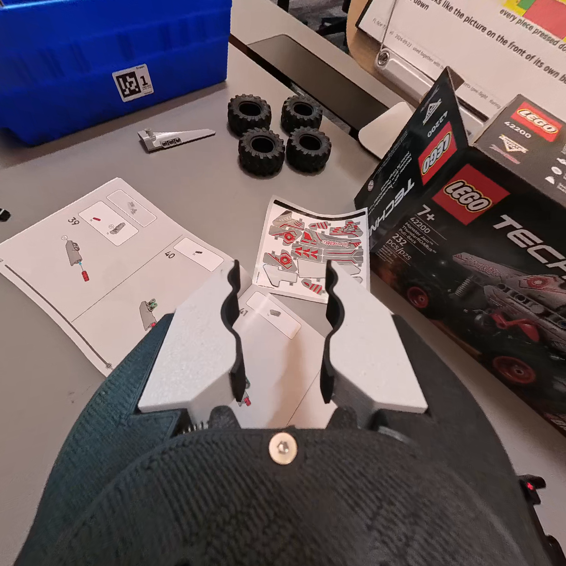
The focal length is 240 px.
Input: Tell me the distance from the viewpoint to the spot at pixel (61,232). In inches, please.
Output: roughly 8.7 in
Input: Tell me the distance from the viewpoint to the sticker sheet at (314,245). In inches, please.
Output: roughly 10.3 in
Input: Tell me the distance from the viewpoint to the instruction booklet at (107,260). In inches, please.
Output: roughly 8.5 in
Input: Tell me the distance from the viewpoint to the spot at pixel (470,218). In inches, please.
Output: roughly 6.3 in
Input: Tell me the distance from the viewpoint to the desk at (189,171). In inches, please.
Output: roughly 10.8 in
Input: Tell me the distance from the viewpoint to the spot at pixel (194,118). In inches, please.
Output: roughly 12.2 in
